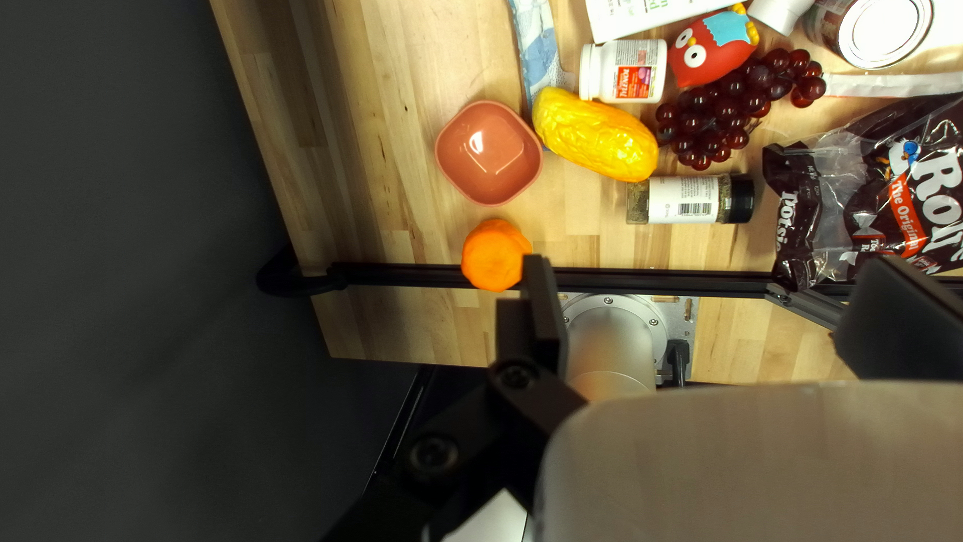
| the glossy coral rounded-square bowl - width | 96 millimetres. |
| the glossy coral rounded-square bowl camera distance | 518 millimetres. |
